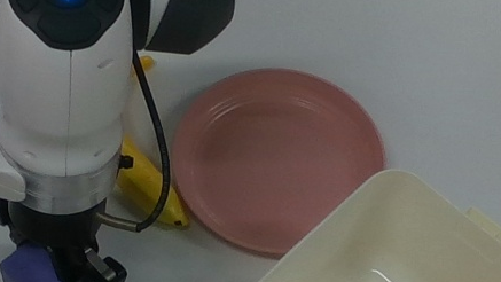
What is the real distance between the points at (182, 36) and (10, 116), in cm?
13.6
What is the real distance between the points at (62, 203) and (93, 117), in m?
0.092
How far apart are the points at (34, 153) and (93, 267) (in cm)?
14.8
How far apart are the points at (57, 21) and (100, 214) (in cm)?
20.7
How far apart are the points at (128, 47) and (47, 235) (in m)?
0.187
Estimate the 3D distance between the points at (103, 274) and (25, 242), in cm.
11.8
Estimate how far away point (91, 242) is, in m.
0.787
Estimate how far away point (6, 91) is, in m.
0.632
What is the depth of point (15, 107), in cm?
63.6
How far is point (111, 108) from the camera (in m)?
0.643
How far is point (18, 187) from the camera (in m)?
0.700
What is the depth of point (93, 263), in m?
0.792
